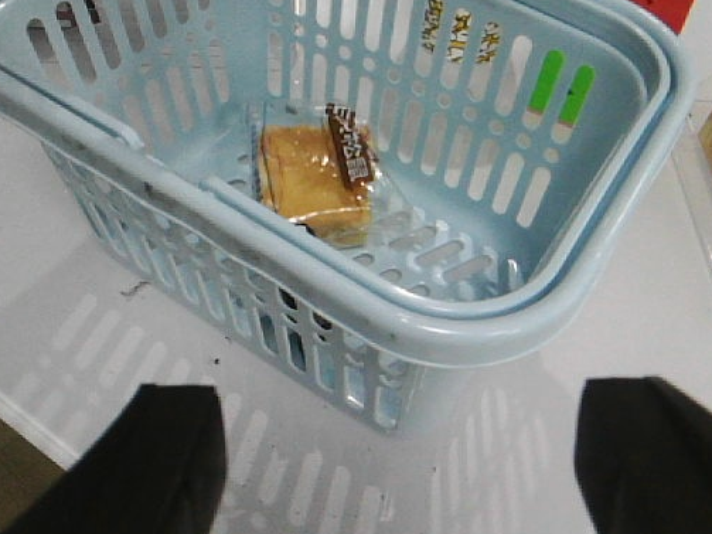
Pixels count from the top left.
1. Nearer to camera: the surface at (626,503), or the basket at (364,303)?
The surface at (626,503)
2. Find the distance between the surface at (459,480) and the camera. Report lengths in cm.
Approximately 39.7 centimetres
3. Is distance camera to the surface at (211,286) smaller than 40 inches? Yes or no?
Yes
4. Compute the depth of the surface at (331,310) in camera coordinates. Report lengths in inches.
Approximately 9.7 inches
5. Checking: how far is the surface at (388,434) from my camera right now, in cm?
Approximately 39.7 centimetres
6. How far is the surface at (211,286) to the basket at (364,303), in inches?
Approximately 7.6 inches
